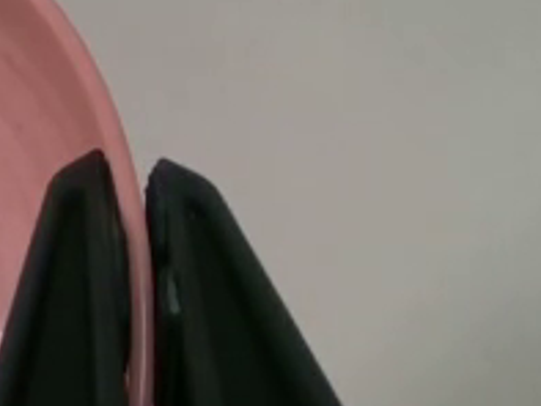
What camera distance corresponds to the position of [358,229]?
38.0cm

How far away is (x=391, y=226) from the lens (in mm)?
375

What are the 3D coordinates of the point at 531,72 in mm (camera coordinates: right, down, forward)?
(103, -53, 403)

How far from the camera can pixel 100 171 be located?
0.111 m

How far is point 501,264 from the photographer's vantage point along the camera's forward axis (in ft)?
1.120

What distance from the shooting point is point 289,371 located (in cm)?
8.9

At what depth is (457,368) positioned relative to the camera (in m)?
0.319

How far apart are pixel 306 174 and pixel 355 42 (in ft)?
0.289

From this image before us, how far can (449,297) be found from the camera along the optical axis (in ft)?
1.115

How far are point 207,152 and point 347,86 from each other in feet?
0.244

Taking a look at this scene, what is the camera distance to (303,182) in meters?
0.413

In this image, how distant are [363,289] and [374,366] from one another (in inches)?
1.38

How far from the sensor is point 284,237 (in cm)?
39.6

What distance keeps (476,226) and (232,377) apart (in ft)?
0.917

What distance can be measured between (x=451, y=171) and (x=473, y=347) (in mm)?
86

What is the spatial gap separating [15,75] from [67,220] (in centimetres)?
4.6

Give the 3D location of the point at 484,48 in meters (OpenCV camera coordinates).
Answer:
(0.090, -0.068, 0.426)

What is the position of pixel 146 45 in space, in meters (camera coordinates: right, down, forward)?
(-0.078, -0.098, 0.560)
